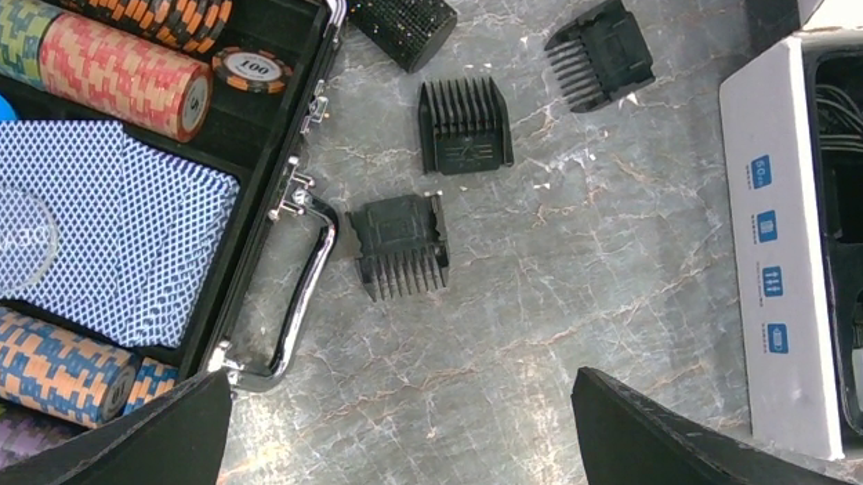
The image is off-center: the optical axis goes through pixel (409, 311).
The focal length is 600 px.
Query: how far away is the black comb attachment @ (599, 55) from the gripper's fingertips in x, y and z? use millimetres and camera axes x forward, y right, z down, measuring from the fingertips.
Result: 182, 108, -160
